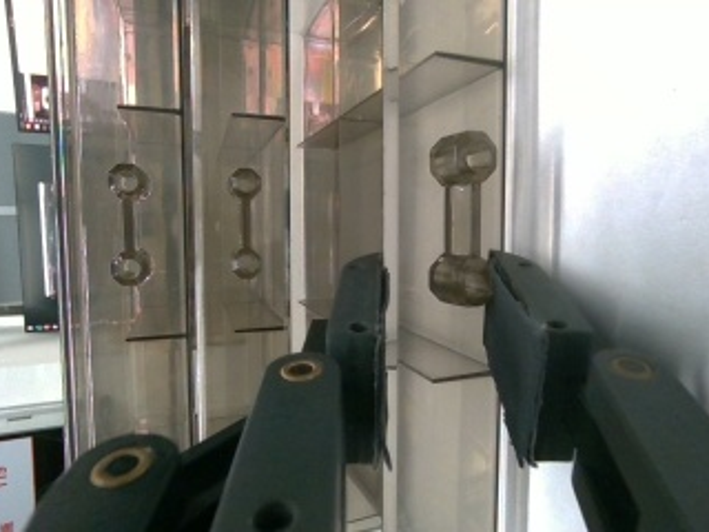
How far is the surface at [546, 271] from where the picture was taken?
8.9 cm

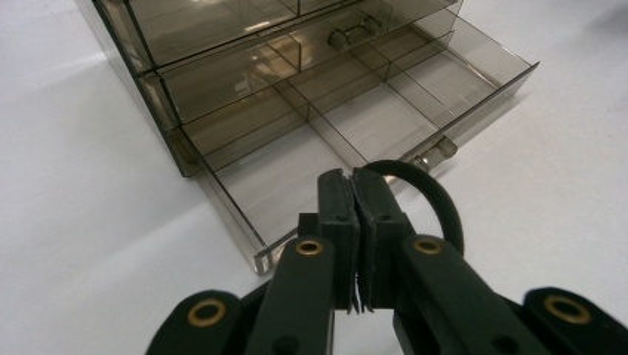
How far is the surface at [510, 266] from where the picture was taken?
16.9 cm

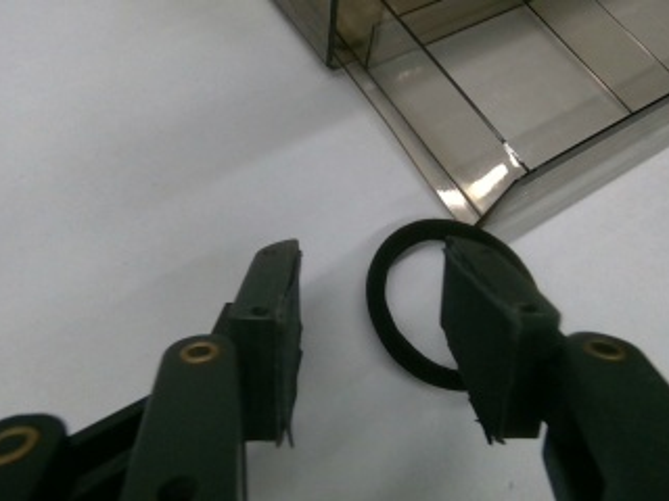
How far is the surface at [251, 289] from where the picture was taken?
7.8 cm

